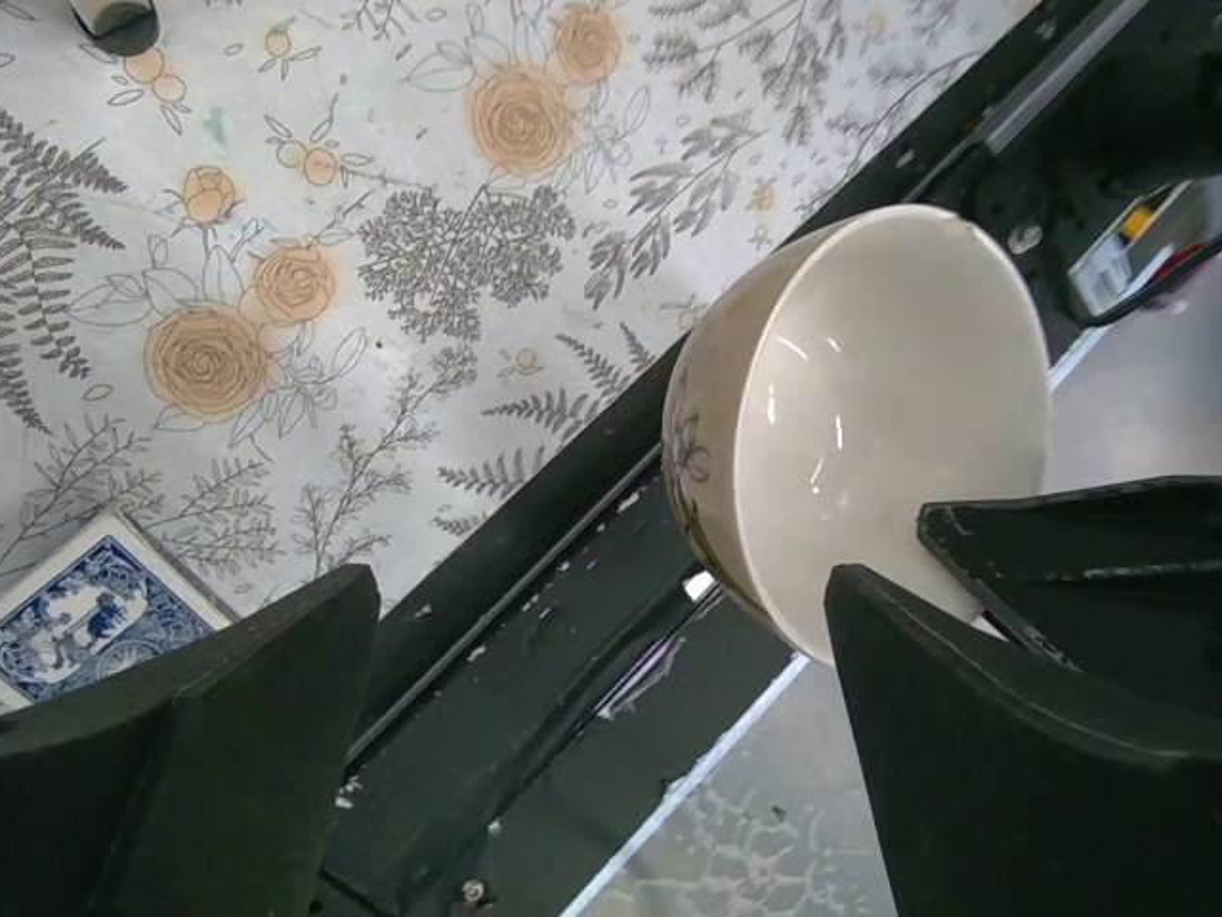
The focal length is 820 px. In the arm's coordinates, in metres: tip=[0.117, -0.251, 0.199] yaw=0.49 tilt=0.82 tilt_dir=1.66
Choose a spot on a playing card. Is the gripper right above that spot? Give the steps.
Playing card: pixel (105, 606)
Going straight down, the gripper lands at: (427, 455)
Gap right in the picture ≈ -0.111 m
Gap up in the picture ≈ -0.044 m
Picture right, in the arm's axes = (cos(yaw), sin(yaw)) = (cos(0.49), sin(0.49)) = (0.882, 0.471)
Picture up, in the arm's axes = (-sin(yaw), cos(yaw)) = (-0.471, 0.882)
Move = gap right × picture right + gap up × picture up = -0.111 × (0.882, 0.471) + (-0.044) × (-0.471, 0.882) = (-0.077, -0.091) m
Target = tip + move = (0.117, -0.251) + (-0.077, -0.091) = (0.040, -0.342) m
Length of the move = √((-0.077)² + (-0.091)²) = 0.119 m
Lined up (within 0.02 m)? 0.119 ≥ 0.02, so no
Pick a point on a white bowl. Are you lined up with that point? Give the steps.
White bowl: pixel (860, 377)
Going straight down, the gripper lands at: (427, 455)
Gap right in the picture ≈ 0.106 m
Gap up in the picture ≈ 0.032 m
Picture right, in the arm's axes = (cos(yaw), sin(yaw)) = (cos(0.49), sin(0.49)) = (0.882, 0.471)
Picture up, in the arm's axes = (-sin(yaw), cos(yaw)) = (-0.471, 0.882)
Move = gap right × picture right + gap up × picture up = 0.106 × (0.882, 0.471) + 0.032 × (-0.471, 0.882) = (0.078, 0.078) m
Target = tip + move = (0.117, -0.251) + (0.078, 0.078) = (0.195, -0.173) m
Length of the move = √(0.078² + 0.078²) = 0.110 m
Lined up (within 0.02 m)? 0.110 ≥ 0.02, so no
